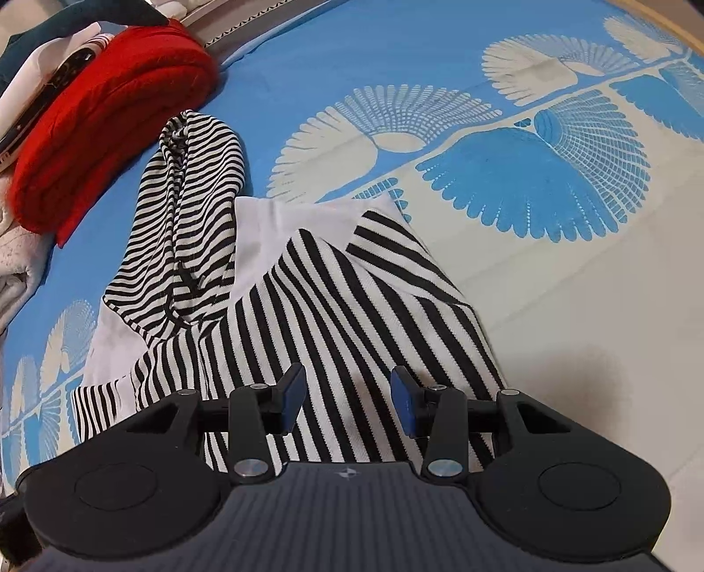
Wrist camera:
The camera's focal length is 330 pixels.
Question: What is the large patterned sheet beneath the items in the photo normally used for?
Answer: It is normally used to cover a bed or mattress.

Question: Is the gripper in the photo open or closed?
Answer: It is open.

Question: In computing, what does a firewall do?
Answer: A firewall monitors network traffic and blocks connections that its rules do not allow.

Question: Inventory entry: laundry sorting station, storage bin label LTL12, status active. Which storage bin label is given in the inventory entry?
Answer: LTL12

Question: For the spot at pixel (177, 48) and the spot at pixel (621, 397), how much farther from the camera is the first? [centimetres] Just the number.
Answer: 27.1

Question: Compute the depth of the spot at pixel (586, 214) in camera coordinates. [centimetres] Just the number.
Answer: 21.6

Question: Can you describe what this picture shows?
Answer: A black gripper points toward a striped garment lying on a blue and cream patterned sheet, with a pile of folded fabrics at the upper left.

